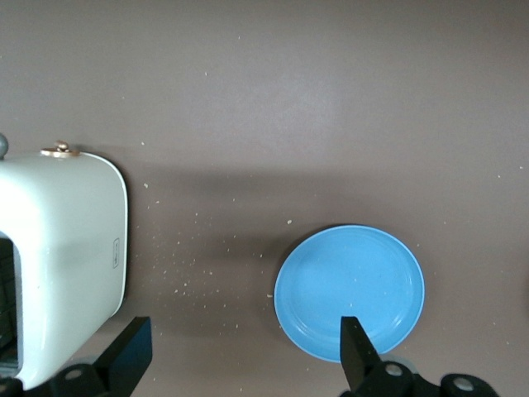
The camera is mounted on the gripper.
Q: To get the toaster over to the blue plate seen at (351, 269), would it have to go right or left in the image?
A: Right
Q: Compared to the toaster, which way vertically is the blue plate seen at (351, 269) in the image, down or up?
A: Down
